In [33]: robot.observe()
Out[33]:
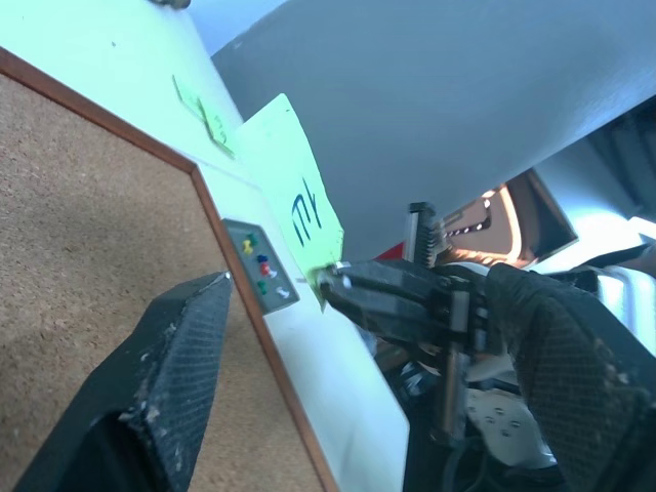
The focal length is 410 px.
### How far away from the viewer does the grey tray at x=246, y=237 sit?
~38.9 cm

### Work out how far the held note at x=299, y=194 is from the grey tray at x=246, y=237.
~23.4 cm

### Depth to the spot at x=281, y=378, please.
~28.4 cm

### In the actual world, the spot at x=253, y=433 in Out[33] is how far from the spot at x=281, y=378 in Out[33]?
~6.3 cm

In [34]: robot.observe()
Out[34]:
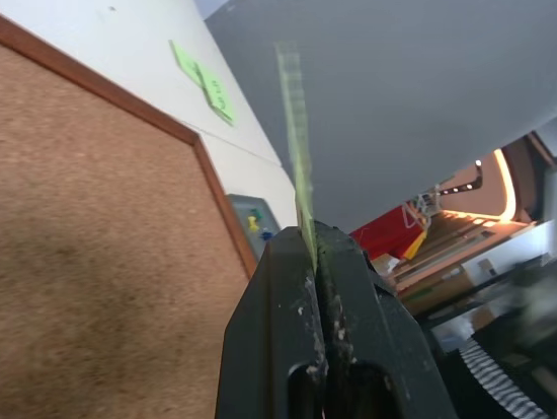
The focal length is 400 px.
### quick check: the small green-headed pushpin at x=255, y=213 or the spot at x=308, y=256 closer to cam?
the spot at x=308, y=256

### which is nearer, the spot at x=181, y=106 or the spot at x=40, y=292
the spot at x=40, y=292

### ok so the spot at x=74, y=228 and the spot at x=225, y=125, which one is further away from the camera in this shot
the spot at x=225, y=125

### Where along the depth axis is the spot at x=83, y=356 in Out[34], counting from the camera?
~12.4 cm

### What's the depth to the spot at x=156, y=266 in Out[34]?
~18.2 cm

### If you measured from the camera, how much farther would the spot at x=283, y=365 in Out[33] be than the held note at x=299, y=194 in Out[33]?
~13.1 cm

